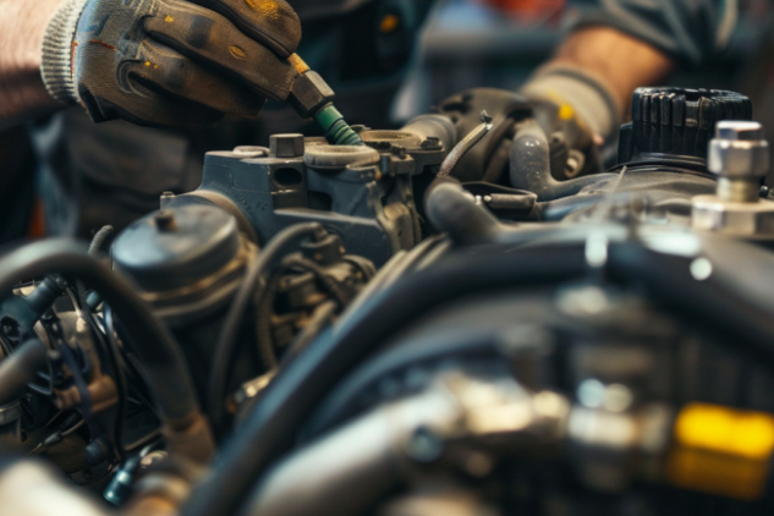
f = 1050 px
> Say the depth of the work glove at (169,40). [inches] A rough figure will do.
Approximately 25 in.
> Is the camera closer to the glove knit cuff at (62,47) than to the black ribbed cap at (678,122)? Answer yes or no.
No.
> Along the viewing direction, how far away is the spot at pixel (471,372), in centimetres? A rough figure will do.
Approximately 35 cm.
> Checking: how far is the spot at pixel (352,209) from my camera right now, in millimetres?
Approximately 522 mm.
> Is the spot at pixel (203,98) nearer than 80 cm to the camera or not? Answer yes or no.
Yes.
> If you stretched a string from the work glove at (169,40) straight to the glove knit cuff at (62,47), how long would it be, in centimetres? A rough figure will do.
Approximately 12 cm.
